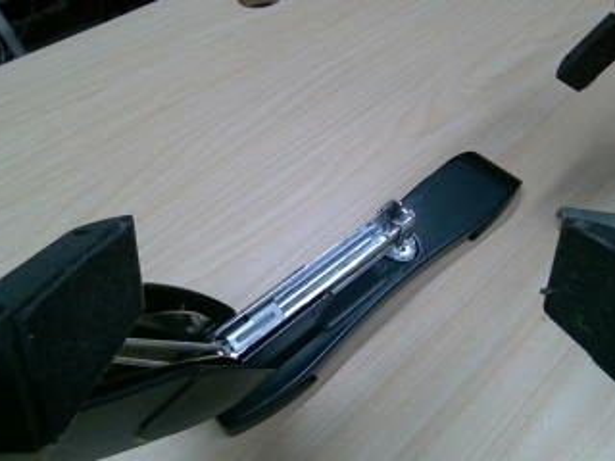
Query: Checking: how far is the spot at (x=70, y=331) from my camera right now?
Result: 0.068 m
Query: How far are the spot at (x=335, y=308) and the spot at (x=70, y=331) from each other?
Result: 0.169 m
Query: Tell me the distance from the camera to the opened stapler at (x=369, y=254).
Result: 0.221 m
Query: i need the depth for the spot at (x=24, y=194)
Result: 0.312 m
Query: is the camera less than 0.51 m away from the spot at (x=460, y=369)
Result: yes
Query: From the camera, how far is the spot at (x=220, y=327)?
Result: 0.194 m
